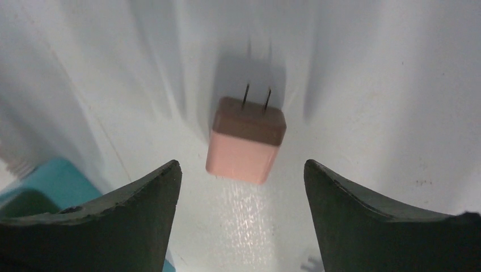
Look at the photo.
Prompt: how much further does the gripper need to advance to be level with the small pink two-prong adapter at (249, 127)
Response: 0.3 in in the pointing direction.

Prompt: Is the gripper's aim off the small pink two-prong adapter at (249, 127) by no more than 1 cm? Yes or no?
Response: No.

